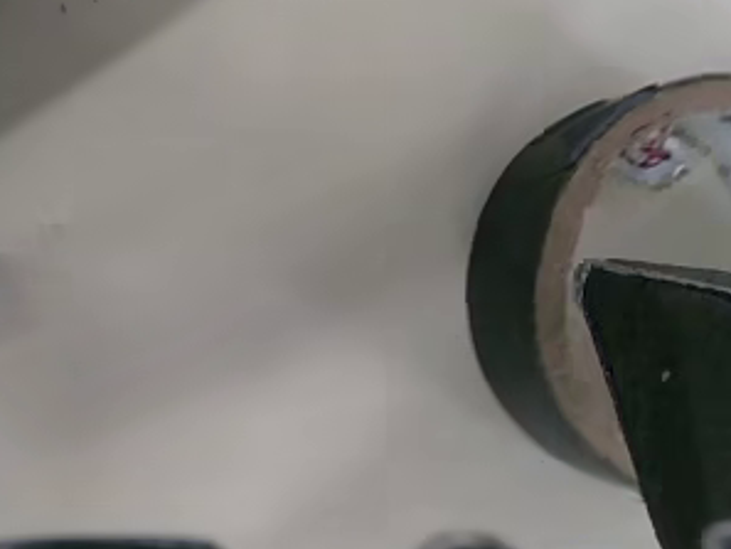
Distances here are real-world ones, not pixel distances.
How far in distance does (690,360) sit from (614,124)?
0.034 metres

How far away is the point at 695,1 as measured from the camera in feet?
0.462

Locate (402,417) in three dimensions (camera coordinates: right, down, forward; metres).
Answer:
(0.004, 0.017, 0.121)

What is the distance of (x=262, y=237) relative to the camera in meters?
0.115

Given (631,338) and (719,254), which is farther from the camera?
(719,254)

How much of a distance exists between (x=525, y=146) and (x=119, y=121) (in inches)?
2.08

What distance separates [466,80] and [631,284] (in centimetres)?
3.7

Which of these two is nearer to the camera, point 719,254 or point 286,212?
point 286,212

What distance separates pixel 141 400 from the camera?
10.8 centimetres

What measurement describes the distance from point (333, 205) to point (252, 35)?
0.023m

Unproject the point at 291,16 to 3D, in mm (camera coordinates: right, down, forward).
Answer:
(-9, -31, 117)

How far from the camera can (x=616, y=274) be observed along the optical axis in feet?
0.362

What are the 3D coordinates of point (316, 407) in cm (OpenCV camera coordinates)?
(-0.6, 1.6, 11.7)

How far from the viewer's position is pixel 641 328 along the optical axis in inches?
4.05

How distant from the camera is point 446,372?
124 millimetres

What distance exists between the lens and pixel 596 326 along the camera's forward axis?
114 millimetres

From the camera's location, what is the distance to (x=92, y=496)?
0.342 ft

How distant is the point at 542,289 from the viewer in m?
0.104

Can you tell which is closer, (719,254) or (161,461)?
(161,461)

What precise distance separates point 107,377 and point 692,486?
60 mm

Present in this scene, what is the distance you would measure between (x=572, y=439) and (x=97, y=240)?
0.183 feet
